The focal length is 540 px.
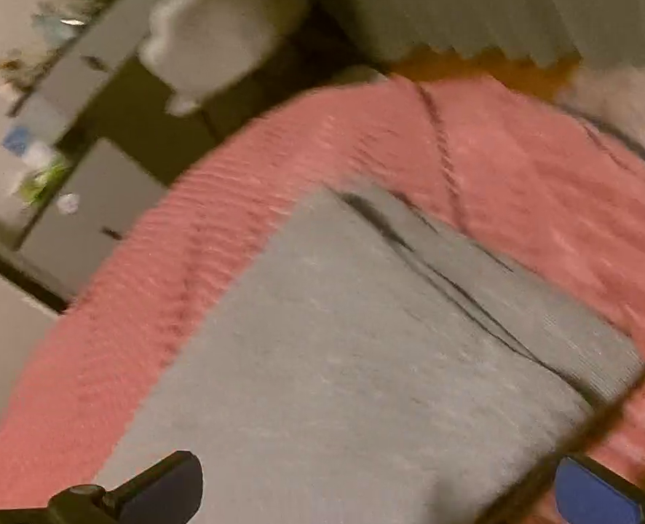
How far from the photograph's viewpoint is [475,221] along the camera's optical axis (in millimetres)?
288

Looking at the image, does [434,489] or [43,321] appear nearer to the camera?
[434,489]

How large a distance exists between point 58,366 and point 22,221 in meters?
1.145

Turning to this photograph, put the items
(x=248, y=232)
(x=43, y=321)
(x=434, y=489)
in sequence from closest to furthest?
1. (x=434, y=489)
2. (x=248, y=232)
3. (x=43, y=321)

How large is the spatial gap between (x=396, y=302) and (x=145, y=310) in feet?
0.955

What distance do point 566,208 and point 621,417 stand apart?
11.2 cm

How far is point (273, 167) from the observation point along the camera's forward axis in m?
0.482

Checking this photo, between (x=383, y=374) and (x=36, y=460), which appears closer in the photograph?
(x=383, y=374)

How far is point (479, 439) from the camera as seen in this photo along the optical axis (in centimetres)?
19.3

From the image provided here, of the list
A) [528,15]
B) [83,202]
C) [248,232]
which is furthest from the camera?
[83,202]

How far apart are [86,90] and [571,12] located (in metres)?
1.159

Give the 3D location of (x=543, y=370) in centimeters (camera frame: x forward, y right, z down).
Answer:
(19.1, 8.4, 4.0)

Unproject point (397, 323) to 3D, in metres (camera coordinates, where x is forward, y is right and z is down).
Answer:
(0.248, 0.034, 0.029)

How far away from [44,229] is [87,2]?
2.419ft

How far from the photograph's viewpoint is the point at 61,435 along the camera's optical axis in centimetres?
46.4

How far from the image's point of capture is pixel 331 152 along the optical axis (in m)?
0.432

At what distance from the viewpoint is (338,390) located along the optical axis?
254 millimetres

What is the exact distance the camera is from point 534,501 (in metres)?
0.177

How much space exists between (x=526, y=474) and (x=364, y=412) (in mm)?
84

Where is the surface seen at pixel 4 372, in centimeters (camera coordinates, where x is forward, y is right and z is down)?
(178.8, -122.8, 37.4)

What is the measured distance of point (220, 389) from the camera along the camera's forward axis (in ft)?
1.043

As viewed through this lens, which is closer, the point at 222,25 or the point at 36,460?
the point at 36,460

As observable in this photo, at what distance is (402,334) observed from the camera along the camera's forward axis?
0.244 meters
